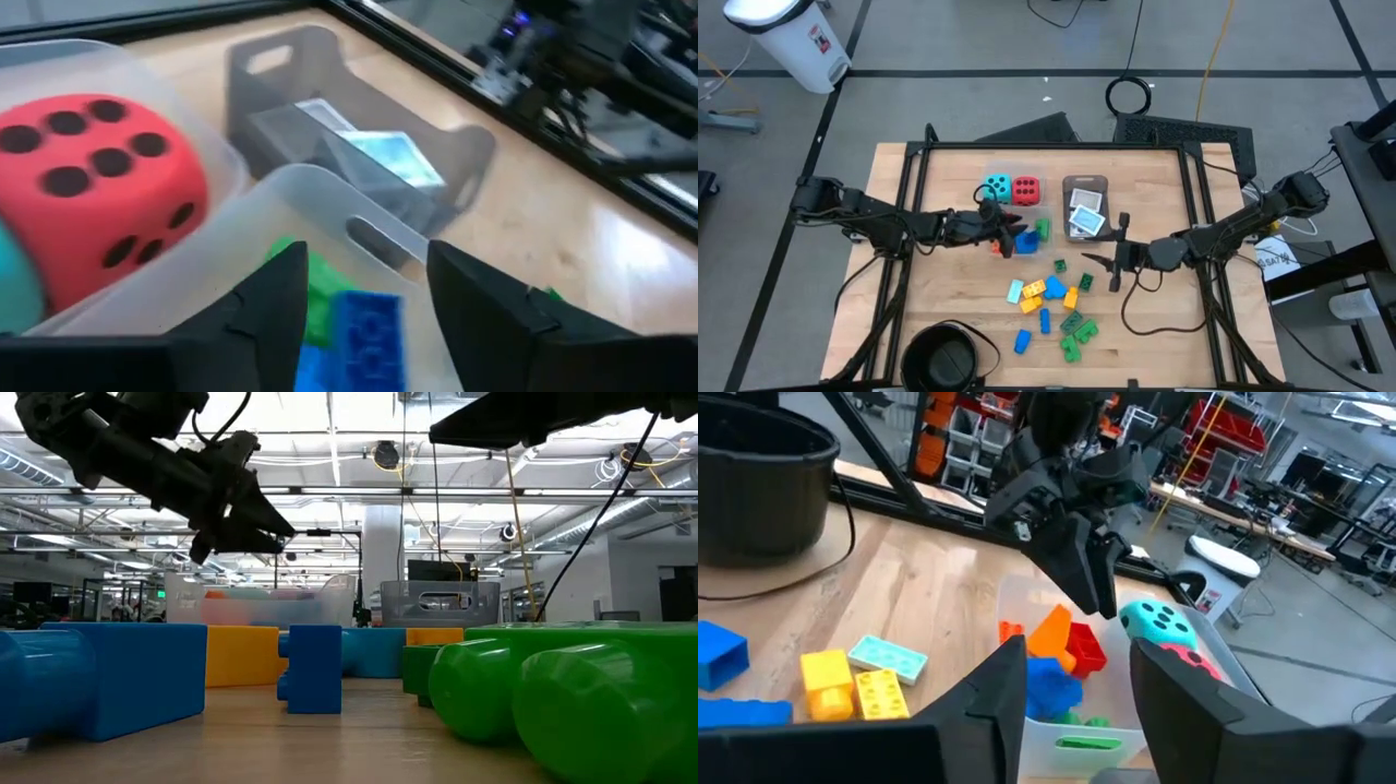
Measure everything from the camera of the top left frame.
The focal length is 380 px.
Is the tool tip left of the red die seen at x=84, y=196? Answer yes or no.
No.
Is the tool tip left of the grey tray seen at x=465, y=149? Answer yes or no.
Yes.
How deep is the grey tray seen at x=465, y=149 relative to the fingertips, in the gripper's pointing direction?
Around 21.9 centimeters.
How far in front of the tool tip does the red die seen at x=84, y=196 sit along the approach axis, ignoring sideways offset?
Around 3.8 centimeters.
